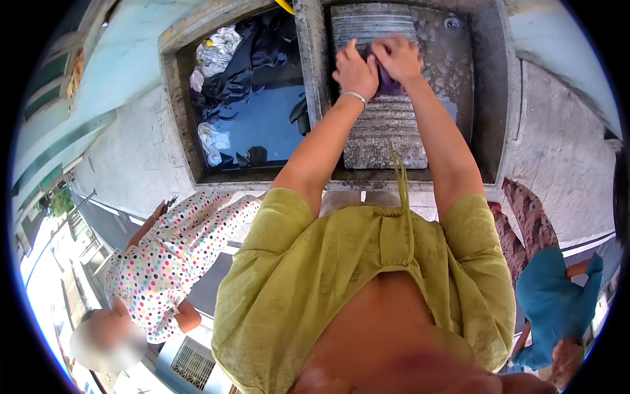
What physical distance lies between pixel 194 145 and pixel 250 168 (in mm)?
237

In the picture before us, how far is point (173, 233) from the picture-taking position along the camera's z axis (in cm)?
73.6

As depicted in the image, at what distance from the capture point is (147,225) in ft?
2.503

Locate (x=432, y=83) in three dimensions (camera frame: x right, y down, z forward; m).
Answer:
(0.320, -0.330, 0.446)

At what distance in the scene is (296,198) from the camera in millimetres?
272

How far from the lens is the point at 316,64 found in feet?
1.182

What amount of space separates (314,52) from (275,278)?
0.417 metres

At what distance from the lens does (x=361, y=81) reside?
0.332 meters

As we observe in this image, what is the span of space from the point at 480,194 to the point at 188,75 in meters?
0.839

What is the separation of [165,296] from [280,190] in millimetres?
775

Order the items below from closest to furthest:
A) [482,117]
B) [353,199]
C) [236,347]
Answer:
[236,347]
[482,117]
[353,199]

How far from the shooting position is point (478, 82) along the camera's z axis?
1.242 feet

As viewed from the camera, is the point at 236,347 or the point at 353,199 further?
the point at 353,199

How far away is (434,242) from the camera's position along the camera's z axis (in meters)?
0.221

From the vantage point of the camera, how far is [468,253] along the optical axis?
19.2 centimetres

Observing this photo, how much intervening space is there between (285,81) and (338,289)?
1.653 ft

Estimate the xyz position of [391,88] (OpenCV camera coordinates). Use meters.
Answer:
(0.144, -0.224, 0.351)

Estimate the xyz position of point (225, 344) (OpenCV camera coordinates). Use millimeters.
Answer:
(-91, 139, 138)

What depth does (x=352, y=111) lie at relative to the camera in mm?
340

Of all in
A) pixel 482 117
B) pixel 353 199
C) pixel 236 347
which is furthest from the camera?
pixel 353 199

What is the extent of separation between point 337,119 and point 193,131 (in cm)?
55.2

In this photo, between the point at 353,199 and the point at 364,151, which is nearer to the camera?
the point at 364,151
